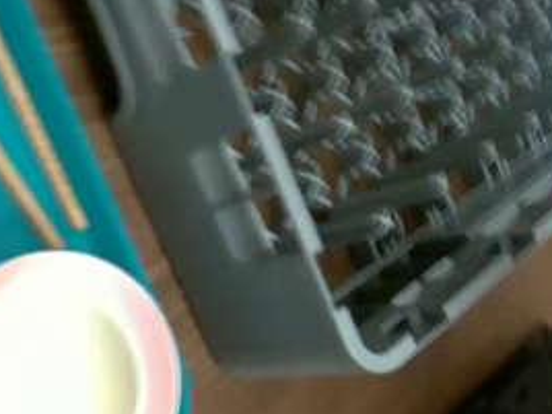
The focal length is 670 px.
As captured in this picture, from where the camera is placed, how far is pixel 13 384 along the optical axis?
0.280 meters

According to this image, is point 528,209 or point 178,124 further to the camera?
point 528,209

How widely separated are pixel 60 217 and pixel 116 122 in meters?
0.061

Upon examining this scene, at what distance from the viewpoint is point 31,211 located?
0.318 metres

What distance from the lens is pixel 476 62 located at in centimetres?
55.3

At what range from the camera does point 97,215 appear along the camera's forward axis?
1.107 ft

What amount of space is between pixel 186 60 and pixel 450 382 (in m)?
0.320

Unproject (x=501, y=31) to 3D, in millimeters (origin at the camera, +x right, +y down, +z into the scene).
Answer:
(171, -135, 574)

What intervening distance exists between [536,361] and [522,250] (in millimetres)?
159

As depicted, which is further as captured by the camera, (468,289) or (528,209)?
(528,209)

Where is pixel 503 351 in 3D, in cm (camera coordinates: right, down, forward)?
(17.3, 11.3, 54.7)

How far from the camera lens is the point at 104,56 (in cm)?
36.6

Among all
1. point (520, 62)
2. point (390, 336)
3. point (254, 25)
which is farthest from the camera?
point (520, 62)

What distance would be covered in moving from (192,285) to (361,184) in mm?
155

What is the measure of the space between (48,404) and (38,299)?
0.158 ft

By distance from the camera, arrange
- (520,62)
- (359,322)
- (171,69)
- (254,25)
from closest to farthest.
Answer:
(171,69)
(359,322)
(254,25)
(520,62)

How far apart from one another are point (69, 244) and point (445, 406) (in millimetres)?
306

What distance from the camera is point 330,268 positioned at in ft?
1.427

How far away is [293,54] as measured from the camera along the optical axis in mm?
446

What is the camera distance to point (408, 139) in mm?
498

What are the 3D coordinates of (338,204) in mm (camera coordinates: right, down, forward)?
(38, -1, 439)

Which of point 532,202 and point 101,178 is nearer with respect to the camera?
point 101,178

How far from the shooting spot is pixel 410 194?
1.365 ft
